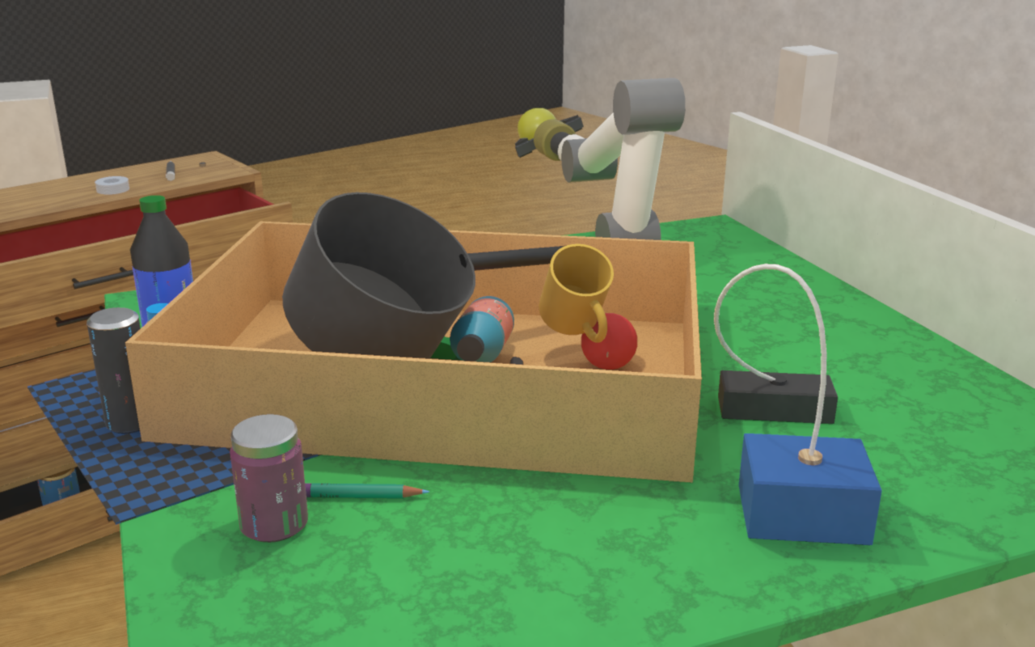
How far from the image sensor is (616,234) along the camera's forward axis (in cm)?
146.5

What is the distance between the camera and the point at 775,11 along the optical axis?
4.59 m

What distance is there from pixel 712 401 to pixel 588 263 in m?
0.22

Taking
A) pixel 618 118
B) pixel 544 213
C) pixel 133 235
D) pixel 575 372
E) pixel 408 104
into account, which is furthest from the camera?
pixel 408 104

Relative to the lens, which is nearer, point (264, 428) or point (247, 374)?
point (264, 428)

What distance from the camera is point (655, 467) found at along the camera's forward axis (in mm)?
1081

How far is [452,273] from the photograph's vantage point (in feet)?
4.21

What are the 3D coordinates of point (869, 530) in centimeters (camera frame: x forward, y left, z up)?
(98.0, -32.9, -19.3)

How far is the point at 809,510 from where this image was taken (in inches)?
38.49

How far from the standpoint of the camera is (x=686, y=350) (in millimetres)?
1262

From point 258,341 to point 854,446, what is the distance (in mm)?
765

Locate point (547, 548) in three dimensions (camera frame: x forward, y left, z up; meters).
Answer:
(0.983, -0.028, -0.211)

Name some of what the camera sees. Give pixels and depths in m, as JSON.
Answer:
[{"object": "pot", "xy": [388, 270], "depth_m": 1.335}, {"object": "bottle", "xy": [482, 330], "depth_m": 1.223}]

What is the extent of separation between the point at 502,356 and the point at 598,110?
4.45 m

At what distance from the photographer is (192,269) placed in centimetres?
201.3

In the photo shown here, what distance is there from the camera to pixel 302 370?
109.0cm

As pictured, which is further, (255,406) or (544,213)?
(544,213)

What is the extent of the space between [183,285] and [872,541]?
85.5 centimetres
